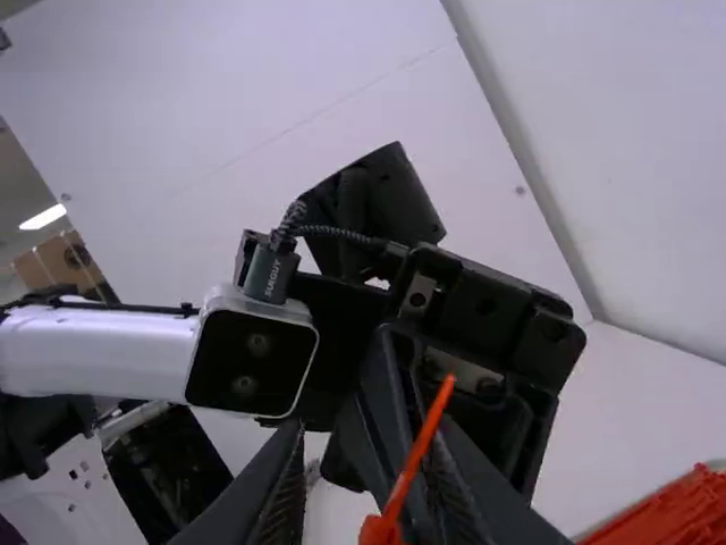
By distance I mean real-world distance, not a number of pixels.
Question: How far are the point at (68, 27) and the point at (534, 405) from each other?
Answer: Straight line: 37.2 inches.

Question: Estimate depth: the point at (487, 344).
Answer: The camera is 6.4 inches from the point at (487, 344).

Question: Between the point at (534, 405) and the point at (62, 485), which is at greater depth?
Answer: That's the point at (62, 485).

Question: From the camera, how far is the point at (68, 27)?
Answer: The camera is 29.5 inches from the point at (68, 27).

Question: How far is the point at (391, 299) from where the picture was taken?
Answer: I'd estimate 6.9 inches.

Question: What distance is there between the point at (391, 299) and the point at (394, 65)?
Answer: Best guess: 29.2 inches.

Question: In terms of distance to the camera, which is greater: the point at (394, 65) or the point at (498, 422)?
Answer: Farther: the point at (394, 65)

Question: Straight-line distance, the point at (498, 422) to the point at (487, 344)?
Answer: They're about 1.1 inches apart.

